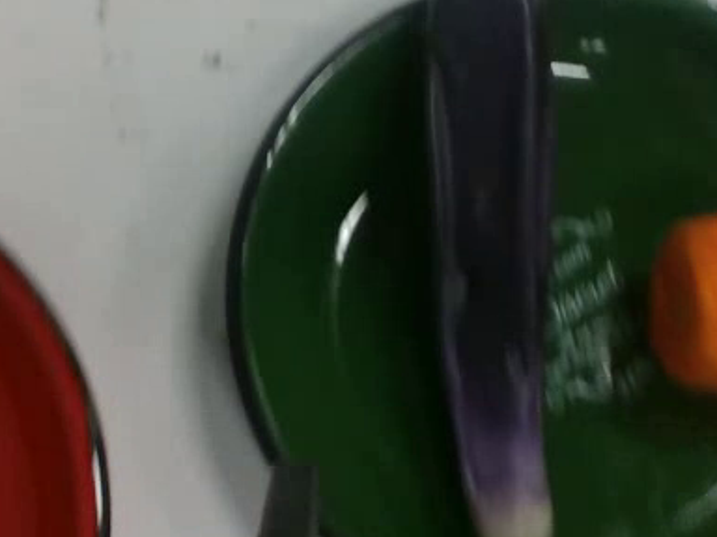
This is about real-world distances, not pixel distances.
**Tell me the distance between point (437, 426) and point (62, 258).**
13.4cm.

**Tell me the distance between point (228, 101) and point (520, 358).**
14.4cm.

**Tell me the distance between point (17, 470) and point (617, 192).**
21.2cm.

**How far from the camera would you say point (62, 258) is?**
37.3cm.

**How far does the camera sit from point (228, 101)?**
39.3cm.

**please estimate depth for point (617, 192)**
38.3cm.

